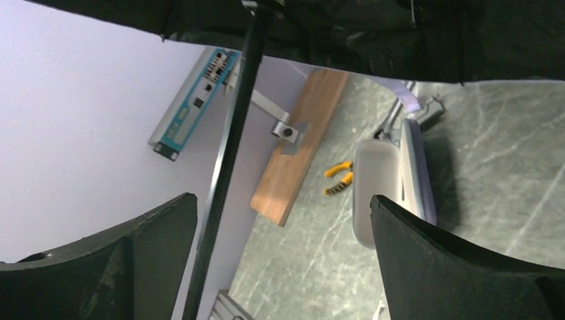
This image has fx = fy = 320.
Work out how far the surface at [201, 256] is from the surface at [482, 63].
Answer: 38.1 centimeters
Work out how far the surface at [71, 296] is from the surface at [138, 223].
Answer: 3.8 centimeters
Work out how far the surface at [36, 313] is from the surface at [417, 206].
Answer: 38.5 centimeters
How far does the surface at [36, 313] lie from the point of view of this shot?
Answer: 6.1 centimeters
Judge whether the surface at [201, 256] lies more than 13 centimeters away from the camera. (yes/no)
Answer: yes
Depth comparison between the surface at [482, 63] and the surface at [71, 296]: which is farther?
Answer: the surface at [482, 63]
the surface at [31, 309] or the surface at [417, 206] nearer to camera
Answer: the surface at [31, 309]
